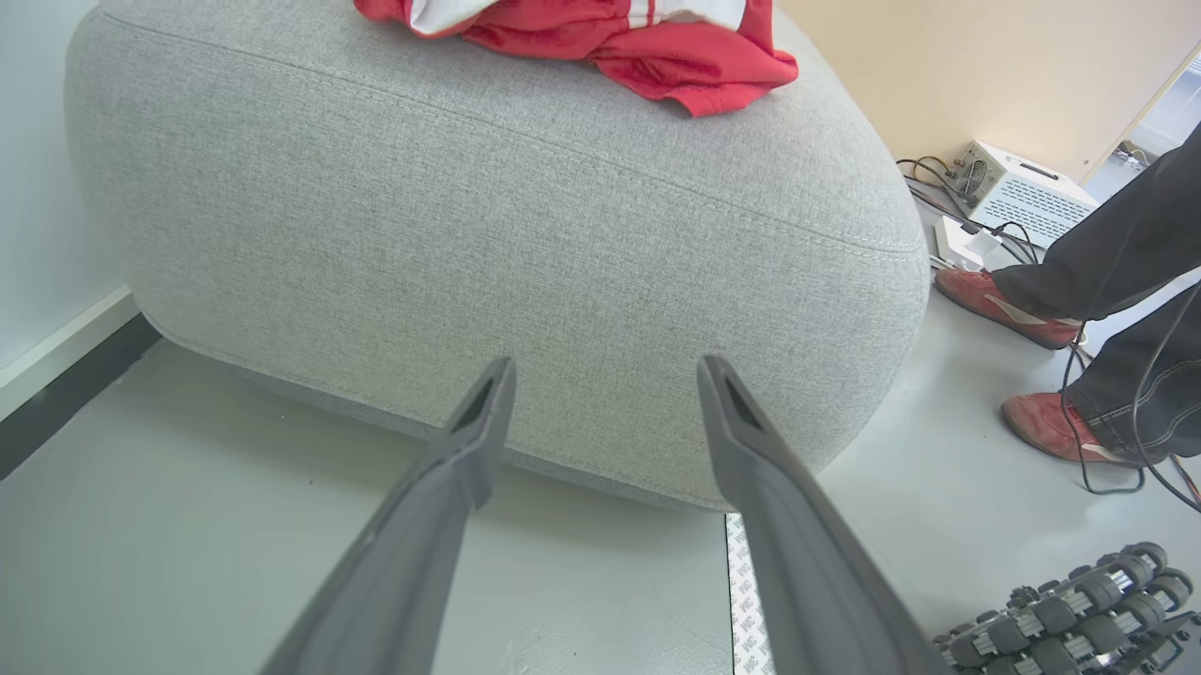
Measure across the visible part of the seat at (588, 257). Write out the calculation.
Actual size ~ 48.7 cm
Opposite edges: (113, 243), (927, 267)
Apparent size = sqrt((927 - 113)**2 + (267 - 243)**2) = 814 px
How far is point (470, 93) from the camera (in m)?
0.227
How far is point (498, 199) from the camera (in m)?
0.228
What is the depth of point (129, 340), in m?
0.394
